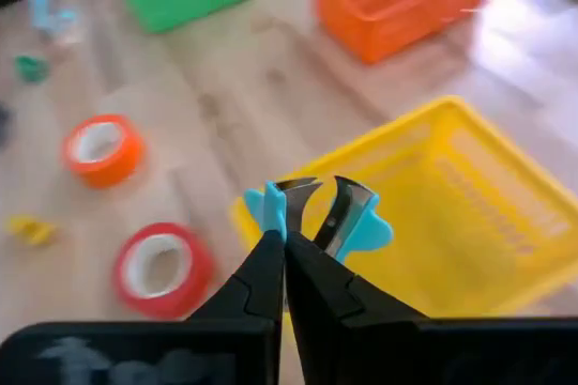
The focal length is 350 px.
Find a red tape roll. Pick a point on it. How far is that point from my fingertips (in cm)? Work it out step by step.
Where the fingertips would meet: pixel (290, 251), depth ≈ 10.9 cm
Red tape roll: pixel (165, 304), depth ≈ 21.3 cm
Ahead = object depth − fingertip depth = 21.3 − 10.9 = 10.4 cm
Right of the fingertips ≈ -6.7 cm
Down from the fingertips ≈ 5.0 cm
Straight-line distance = √(ahead² + right² + down²) = √(10.4² + (-6.7)² + 5.0²) = 13.3 cm
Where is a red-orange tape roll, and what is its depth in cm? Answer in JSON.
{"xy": [103, 143], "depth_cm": 31.6}
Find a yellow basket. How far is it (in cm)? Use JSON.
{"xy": [498, 233], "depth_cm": 21.5}
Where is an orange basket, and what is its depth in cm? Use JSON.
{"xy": [377, 26], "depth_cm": 27.1}
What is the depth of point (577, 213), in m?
0.16
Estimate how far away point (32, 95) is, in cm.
38.2
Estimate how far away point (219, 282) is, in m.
0.24
